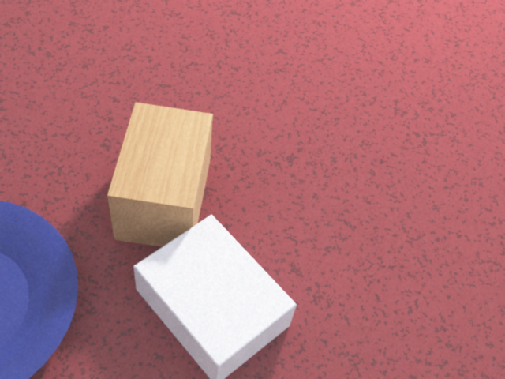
> Is the camera closer to the point at column 342, row 103 than to the block at column 160, row 174? (Y/N)
N.
> Is the camera closer to the point at column 251, row 274 than to the point at column 211, row 170? (Y/N)
Y.
> Is the camera closer to the point at column 153, row 98 than to the point at column 167, row 326? (Y/N)
N.
> Is the camera closer to the point at column 247, row 157 than to the box at column 214, row 298? (Y/N)
N.
> Let me know the depth of the point at column 113, row 306. Give it in cm.
45.6
> How far from the point at column 113, row 306 is the block at column 160, row 174 (cm)?
9.5
